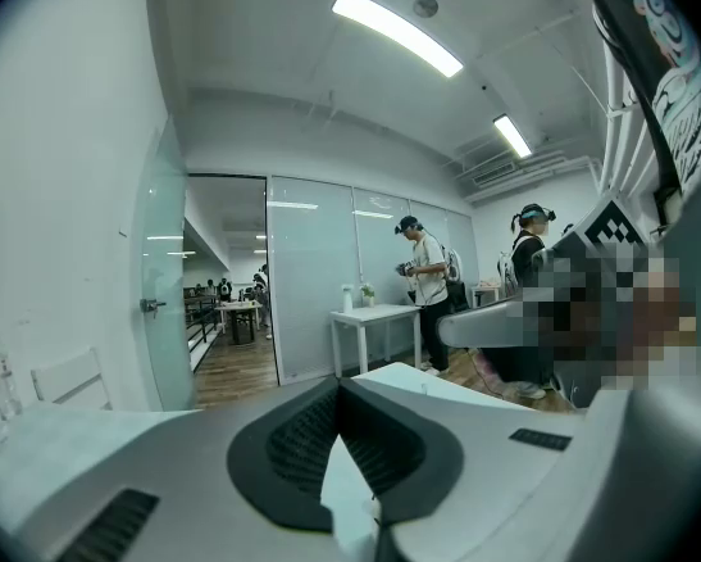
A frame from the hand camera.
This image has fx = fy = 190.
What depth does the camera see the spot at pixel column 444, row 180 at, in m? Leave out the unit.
3.55
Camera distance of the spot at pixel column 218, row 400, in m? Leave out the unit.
1.42
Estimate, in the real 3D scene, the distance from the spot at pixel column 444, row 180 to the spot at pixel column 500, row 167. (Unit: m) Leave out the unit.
1.16
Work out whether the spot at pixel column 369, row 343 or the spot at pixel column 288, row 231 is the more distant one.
spot at pixel column 369, row 343
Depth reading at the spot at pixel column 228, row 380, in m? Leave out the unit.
1.84
